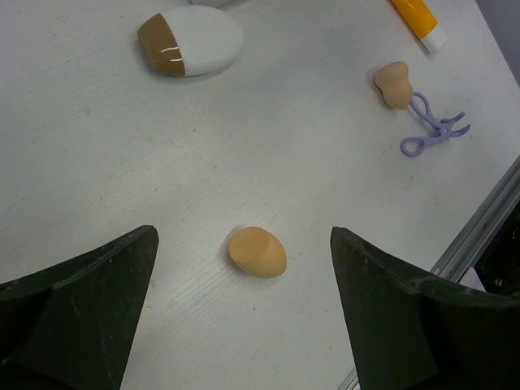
If the camera had to face the tube squarely, which way would it rotate, left or right?
(a) left
(b) right
(b) right

Does `assert z(the tube) >= z(the tan egg-shaped sponge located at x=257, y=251)` pass, with z the distance along the camera's optical axis?
(a) yes
(b) no
(a) yes

If a function returns true when its first argument is farther from the camera, does `check(the tan egg-shaped sponge, the tube)` return true?
(a) no
(b) yes
(a) no

If the frame were rotated by two half-turns, where would the tan egg-shaped sponge sit relative to the tube, left or right?
(a) left
(b) right
(a) left

